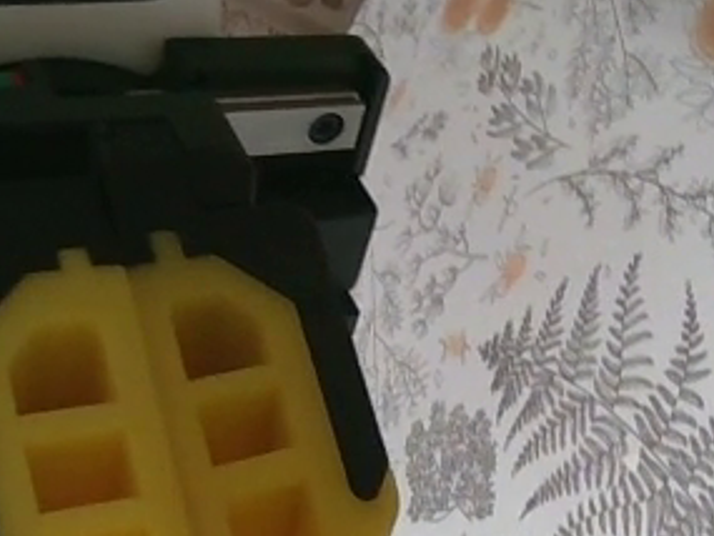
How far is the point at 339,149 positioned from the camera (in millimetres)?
163

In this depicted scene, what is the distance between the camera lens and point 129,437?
105 mm

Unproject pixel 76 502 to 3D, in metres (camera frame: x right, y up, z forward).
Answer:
(-0.031, -0.026, 0.106)

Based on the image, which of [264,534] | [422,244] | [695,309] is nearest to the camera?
[264,534]

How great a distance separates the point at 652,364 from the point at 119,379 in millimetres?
244

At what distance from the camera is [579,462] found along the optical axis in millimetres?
330

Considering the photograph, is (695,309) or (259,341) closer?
(259,341)

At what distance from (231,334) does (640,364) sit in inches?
9.11

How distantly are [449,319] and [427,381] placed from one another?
0.097ft

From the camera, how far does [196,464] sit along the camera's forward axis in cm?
10.7

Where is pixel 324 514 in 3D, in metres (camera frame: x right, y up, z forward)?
(-0.004, -0.028, 0.109)

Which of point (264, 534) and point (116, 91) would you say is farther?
point (116, 91)

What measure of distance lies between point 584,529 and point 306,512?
0.229 metres

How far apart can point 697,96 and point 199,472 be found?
285mm

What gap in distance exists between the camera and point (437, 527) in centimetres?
38.9

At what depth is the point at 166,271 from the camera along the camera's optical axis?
0.116m

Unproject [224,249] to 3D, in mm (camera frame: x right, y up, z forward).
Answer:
(-16, 2, 121)

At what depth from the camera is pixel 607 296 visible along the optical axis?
347 mm

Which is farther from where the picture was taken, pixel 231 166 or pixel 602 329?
pixel 602 329

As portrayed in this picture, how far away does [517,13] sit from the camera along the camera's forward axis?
47.8cm

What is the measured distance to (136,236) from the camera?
11.8cm

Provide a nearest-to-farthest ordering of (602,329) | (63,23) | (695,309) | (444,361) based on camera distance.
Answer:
(63,23), (695,309), (602,329), (444,361)

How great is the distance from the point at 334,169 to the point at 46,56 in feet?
0.163
